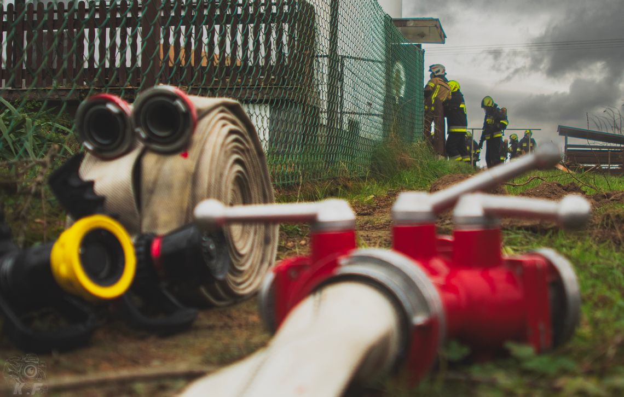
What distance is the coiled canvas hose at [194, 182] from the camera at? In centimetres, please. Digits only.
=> 177.1
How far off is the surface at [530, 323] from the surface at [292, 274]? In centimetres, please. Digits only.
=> 35.9
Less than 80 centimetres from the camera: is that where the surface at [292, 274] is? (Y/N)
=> N
